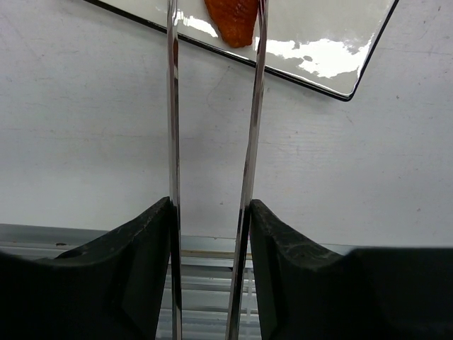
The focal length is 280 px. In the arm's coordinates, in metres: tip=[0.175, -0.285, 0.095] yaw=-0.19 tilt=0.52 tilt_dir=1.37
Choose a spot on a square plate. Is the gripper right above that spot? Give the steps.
Square plate: pixel (323, 40)
Spot straight below the gripper: (215, 156)
Error right in the image ≈ 0.072 m
Error up in the image ≈ 0.085 m
Image right, in the arm's axes = (cos(yaw), sin(yaw)) = (cos(-0.19), sin(-0.19)) = (0.982, -0.189)
Image up, in the arm's axes = (-sin(yaw), cos(yaw)) = (0.189, 0.982)
Move = error right × image right + error up × image up = 0.072 × (0.982, -0.189) + 0.085 × (0.189, 0.982) = (0.087, 0.070) m
Goal = tip + move = (0.175, -0.285) + (0.087, 0.070) = (0.262, -0.215) m
Length of the move = √(0.087² + 0.070²) = 0.112 m
Lined up (within 0.02 m)? 0.112 ≥ 0.02, so no
